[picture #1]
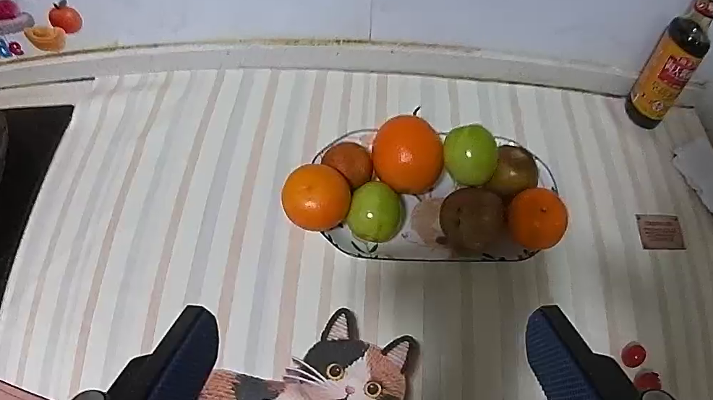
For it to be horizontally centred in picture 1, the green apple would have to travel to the left.
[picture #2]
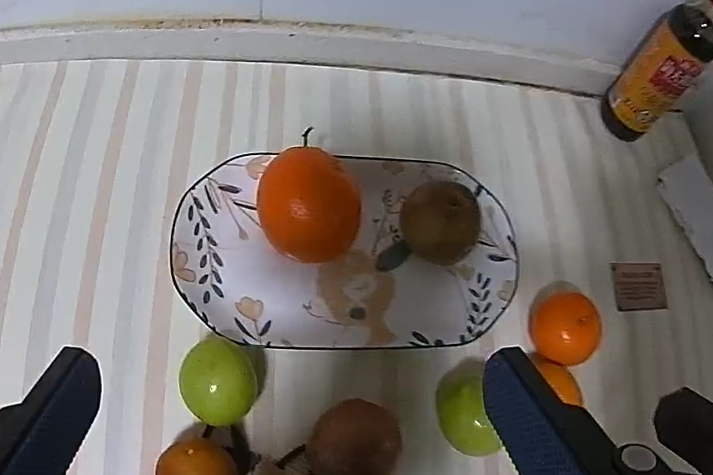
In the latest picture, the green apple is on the left.
